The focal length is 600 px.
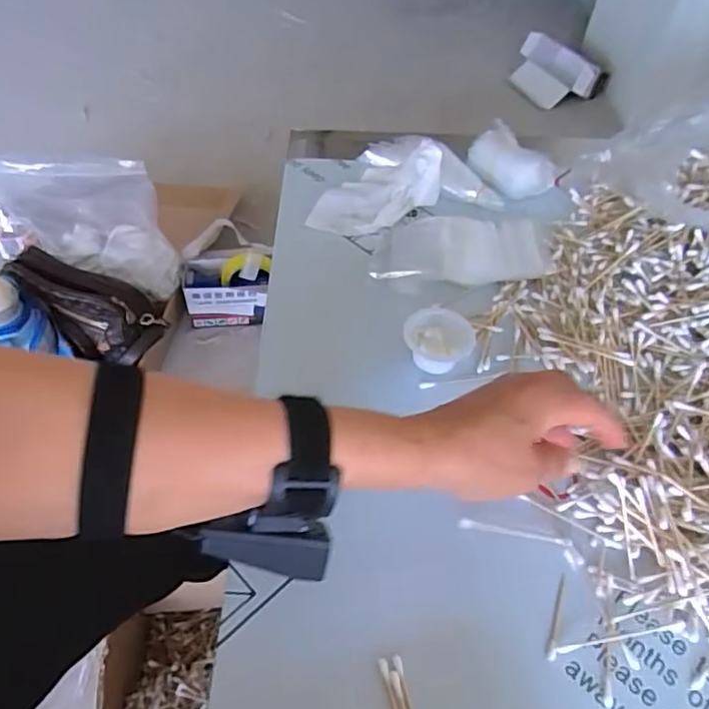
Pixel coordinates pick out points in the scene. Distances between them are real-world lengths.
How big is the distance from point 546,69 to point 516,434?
163.9cm

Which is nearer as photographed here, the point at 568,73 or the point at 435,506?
the point at 435,506

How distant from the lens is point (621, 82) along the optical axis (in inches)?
61.60

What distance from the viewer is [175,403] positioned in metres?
0.275

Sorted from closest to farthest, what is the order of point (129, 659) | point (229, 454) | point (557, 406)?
point (229, 454), point (557, 406), point (129, 659)

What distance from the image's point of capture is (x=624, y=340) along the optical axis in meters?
0.488

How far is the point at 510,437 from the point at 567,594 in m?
0.125

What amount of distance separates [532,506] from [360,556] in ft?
0.389

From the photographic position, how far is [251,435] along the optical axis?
283 mm

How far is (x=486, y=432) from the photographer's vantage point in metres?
0.314

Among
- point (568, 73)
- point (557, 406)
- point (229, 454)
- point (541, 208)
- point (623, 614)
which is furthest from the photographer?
point (568, 73)

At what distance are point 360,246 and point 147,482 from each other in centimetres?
36.4

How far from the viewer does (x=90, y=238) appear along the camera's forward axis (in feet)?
3.361

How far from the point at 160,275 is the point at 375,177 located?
0.564 metres

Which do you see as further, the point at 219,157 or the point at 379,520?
the point at 219,157

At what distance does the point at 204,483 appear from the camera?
10.87 inches

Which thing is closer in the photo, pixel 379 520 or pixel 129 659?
pixel 379 520

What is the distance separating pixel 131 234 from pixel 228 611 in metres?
0.814

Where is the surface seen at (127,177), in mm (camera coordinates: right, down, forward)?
(-321, -250, 849)

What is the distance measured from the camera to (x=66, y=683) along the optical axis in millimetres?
715

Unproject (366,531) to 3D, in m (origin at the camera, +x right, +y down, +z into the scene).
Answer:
(0.007, 0.115, 0.390)

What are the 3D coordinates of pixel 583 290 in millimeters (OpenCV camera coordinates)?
(199, -55, 523)

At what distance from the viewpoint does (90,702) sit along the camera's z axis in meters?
0.709
